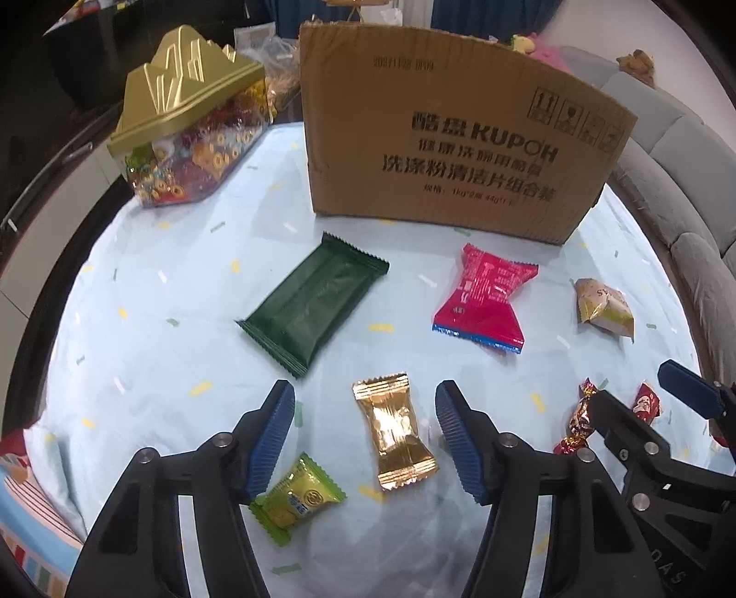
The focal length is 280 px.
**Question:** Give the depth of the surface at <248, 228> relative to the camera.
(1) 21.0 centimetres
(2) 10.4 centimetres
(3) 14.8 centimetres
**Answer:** 1

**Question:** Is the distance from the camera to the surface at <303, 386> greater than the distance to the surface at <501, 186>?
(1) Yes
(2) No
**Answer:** 2

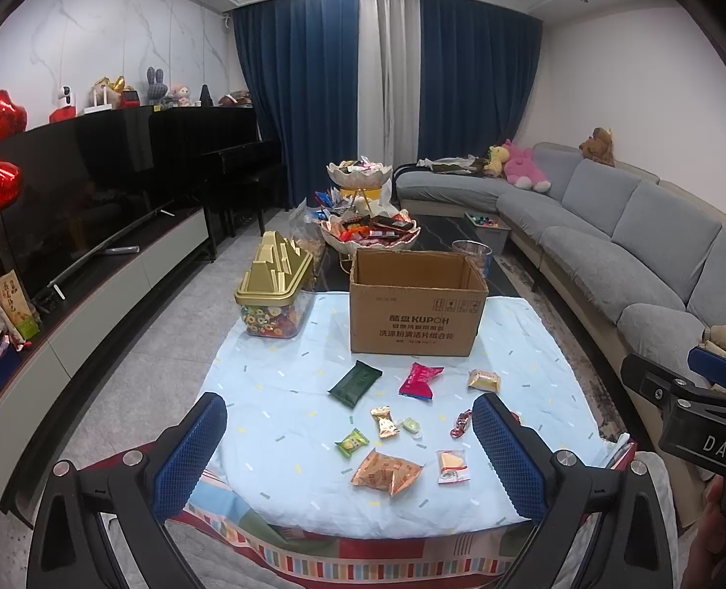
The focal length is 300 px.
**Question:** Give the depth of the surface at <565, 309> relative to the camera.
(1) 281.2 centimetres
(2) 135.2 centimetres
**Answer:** 2

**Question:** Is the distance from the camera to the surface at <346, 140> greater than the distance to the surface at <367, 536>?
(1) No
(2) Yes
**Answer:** 2

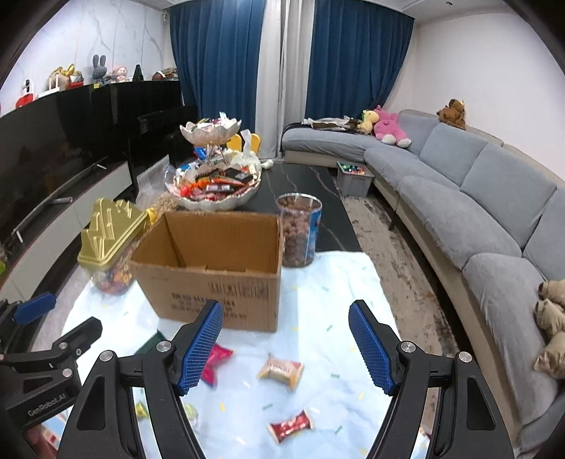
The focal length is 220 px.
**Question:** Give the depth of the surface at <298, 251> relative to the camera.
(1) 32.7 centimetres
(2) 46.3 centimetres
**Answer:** 2

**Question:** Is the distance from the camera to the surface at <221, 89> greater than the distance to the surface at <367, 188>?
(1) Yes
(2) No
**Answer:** 1

